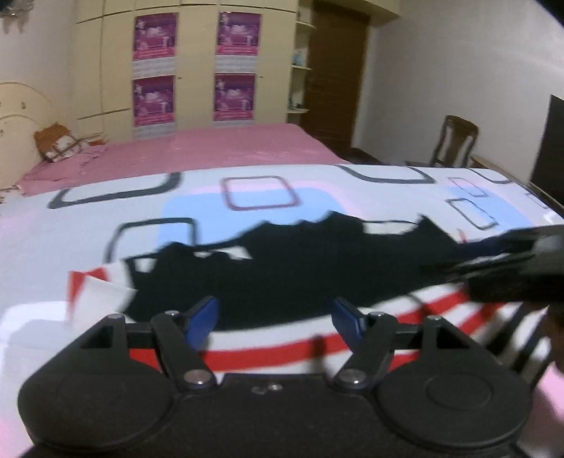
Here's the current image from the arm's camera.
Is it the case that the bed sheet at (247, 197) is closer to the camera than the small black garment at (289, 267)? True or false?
false
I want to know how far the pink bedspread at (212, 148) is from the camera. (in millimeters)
1335mm
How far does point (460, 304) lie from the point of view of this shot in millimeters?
215mm
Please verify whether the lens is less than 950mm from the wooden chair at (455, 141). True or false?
false
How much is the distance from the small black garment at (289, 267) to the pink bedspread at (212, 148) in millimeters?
1257mm
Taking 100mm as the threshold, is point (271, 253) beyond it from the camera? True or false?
true
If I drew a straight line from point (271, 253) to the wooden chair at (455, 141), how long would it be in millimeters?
2448mm
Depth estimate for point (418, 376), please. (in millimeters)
55mm
